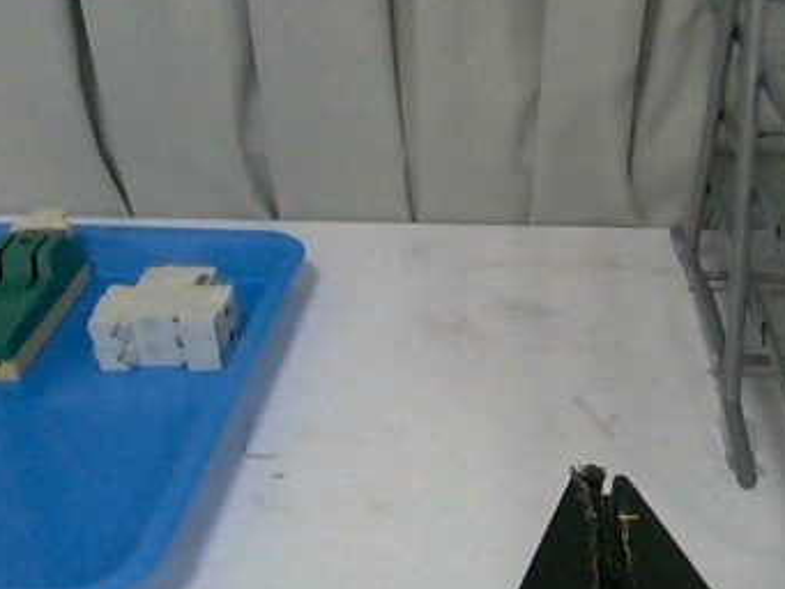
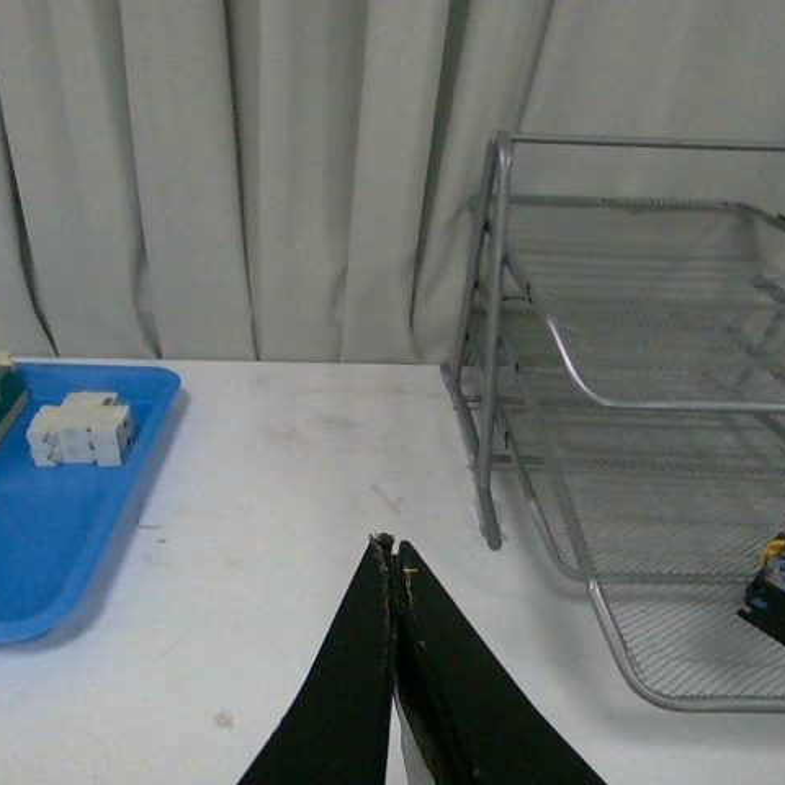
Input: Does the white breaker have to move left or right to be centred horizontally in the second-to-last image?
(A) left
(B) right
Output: (B) right
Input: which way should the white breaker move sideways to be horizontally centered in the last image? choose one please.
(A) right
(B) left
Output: (A) right
